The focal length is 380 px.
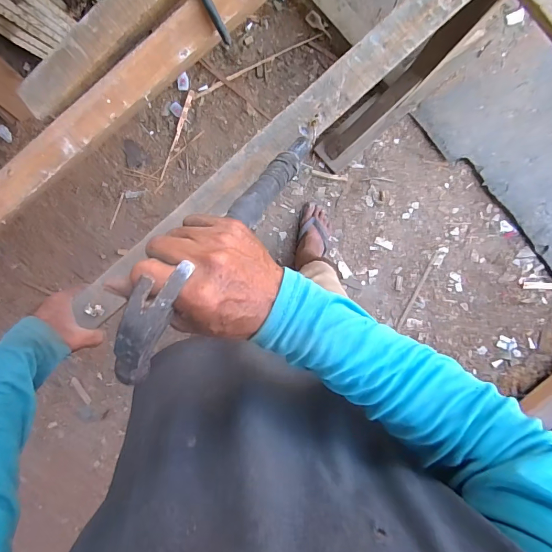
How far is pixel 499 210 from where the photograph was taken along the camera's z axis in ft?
4.177

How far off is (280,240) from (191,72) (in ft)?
2.096

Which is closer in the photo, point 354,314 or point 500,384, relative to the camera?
point 354,314

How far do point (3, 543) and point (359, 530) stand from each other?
303 mm

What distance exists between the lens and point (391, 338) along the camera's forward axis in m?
0.324

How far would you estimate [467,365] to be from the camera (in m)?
1.367

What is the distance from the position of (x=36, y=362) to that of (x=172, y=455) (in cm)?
24.8

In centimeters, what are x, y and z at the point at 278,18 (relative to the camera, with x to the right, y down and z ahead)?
(0.8, -85.6, 118.9)

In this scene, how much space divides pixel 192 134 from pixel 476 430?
3.822 ft

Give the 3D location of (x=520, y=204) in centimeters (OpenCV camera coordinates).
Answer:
(74.9, -23.0, 124.3)

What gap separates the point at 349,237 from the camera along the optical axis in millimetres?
1285

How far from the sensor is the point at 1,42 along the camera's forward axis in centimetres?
102.1

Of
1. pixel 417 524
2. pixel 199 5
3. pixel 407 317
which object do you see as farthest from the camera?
pixel 407 317

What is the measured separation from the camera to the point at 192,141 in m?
1.217

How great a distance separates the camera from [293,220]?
1262mm

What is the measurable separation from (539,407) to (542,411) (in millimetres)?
12

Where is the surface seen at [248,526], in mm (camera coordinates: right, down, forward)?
(-17, 141, 232)

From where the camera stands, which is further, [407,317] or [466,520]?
[407,317]

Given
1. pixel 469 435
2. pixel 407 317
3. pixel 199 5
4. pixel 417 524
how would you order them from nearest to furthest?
pixel 417 524
pixel 469 435
pixel 199 5
pixel 407 317

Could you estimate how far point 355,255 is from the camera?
129.4 centimetres

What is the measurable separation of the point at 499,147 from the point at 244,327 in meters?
1.271

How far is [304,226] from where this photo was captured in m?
1.222

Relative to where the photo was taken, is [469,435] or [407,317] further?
[407,317]
